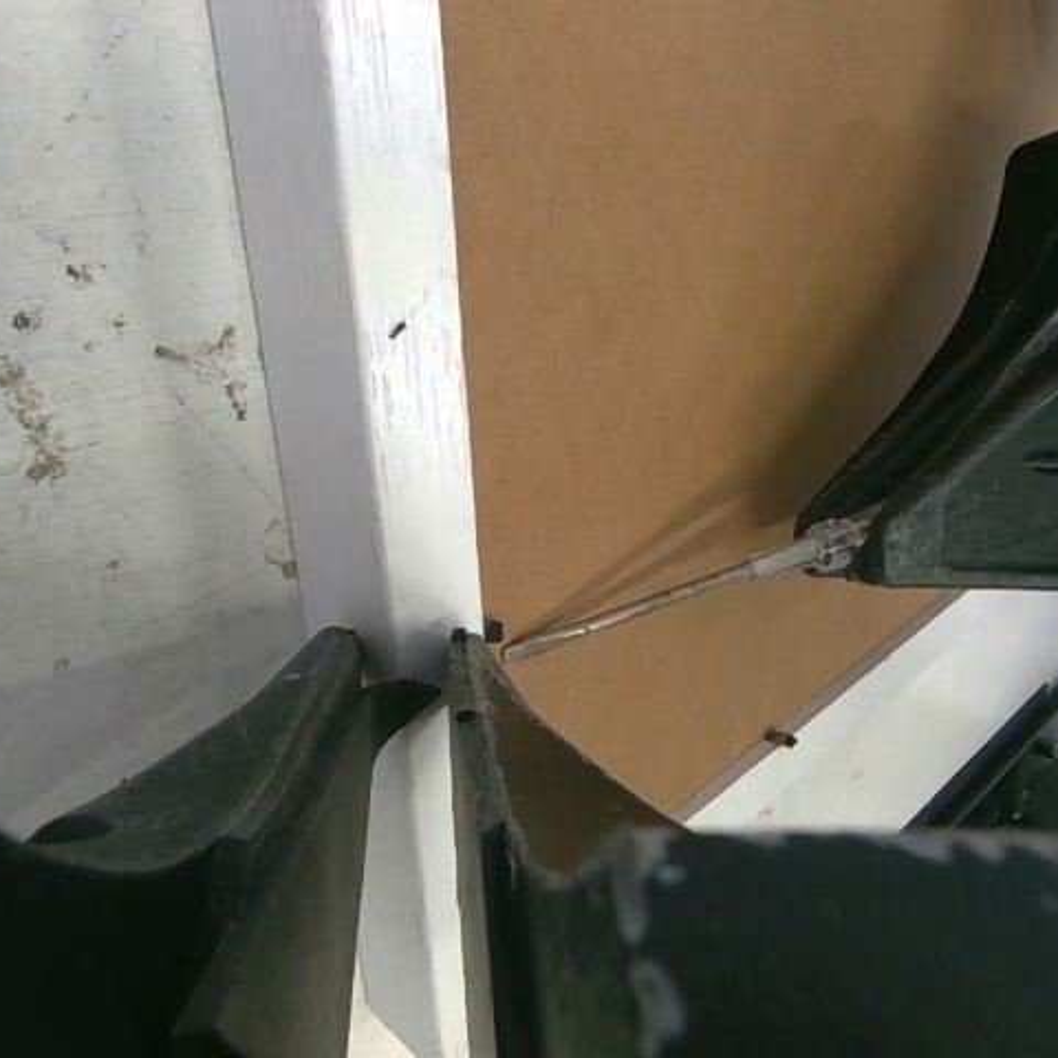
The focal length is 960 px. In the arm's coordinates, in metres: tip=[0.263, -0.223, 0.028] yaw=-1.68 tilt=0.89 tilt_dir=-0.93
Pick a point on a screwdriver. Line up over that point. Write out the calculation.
Screwdriver: pixel (821, 552)
Spot straight below the gripper: (402, 649)
Offset right in the picture ≈ 0.091 m
Offset up in the picture ≈ 0.001 m
Picture right, in the arm's axes = (cos(yaw), sin(yaw)) = (cos(-1.68), sin(-1.68)) = (-0.109, -0.994)
Picture up, in the arm's axes = (-sin(yaw), cos(yaw)) = (0.994, -0.109)
Move = offset right * picture right + offset up * picture up = 0.091 * (-0.109, -0.994) + 0.001 * (0.994, -0.109) = (-0.009, -0.091) m
Target = tip + move = (0.263, -0.223) + (-0.009, -0.091) = (0.254, -0.314) m
Distance to move = sqrt((-0.009)^2 + (-0.091)^2) = 0.091 m
Lined up before the move (within 0.02 m)? 0.091 >= 0.02, so no
